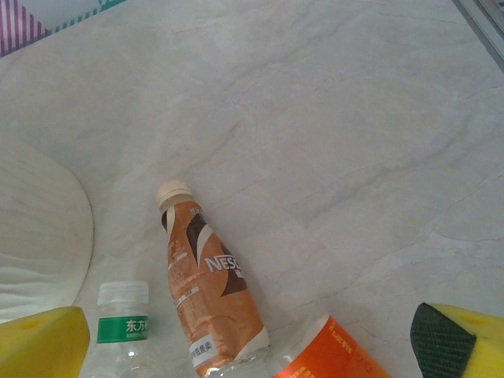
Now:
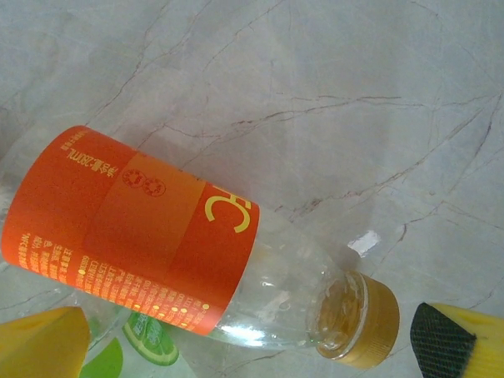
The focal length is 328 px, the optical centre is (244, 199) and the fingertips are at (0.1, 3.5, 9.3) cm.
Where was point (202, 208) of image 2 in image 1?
out of view
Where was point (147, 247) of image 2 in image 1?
out of view
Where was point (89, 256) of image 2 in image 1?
out of view
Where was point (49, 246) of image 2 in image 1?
out of view
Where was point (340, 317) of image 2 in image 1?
out of view
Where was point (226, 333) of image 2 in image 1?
out of view
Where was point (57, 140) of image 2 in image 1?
[327, 323]
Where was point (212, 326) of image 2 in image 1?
out of view
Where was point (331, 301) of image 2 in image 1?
out of view
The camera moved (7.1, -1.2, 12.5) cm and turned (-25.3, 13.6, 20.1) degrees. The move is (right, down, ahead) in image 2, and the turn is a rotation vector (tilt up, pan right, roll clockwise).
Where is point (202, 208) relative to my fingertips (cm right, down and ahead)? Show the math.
Match in image 1: out of view, so can't triangulate
Depth by eye ≈ 11.4 cm
Right of the camera = (x - centre x) × depth / focal length = (202 - 244) × 11.4 / 328 = -1.5 cm
Down from the camera = (y - centre y) × depth / focal length = (208 - 199) × 11.4 / 328 = 0.3 cm
Offset = (right, down, depth) - fingertips = (-1.5, 0.3, 11.4) - (0.1, 3.5, 9.3) = (-1.6, -3.2, 2.1) cm
Between the fingers? no
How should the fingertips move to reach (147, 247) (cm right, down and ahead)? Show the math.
Match in image 1: out of view, so can't triangulate
Depth by eye ≈ 10.6 cm
Right of the camera = (x - centre x) × depth / focal length = (147 - 244) × 10.6 / 328 = -3.1 cm
Down from the camera = (y - centre y) × depth / focal length = (247 - 199) × 10.6 / 328 = 1.6 cm
Offset = (right, down, depth) - fingertips = (-3.1, 1.6, 10.6) - (0.1, 3.5, 9.3) = (-3.2, -1.9, 1.3) cm
Between the fingers? no
